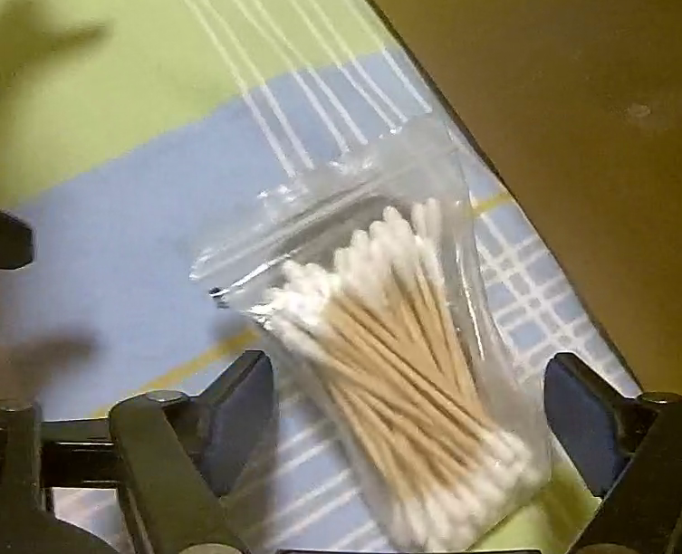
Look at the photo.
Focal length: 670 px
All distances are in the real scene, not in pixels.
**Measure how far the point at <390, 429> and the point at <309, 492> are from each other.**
roughly 1.6 inches

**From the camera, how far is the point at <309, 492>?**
It's 6.3 inches away.

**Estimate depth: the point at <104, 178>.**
Roughly 7.4 inches.

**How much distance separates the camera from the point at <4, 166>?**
Its depth is about 7.3 inches.

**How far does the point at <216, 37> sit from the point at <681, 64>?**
Roughly 6.0 inches.

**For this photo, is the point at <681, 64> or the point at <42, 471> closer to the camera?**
The point at <42, 471> sits closer.

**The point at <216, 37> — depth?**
Maybe 8.3 inches.

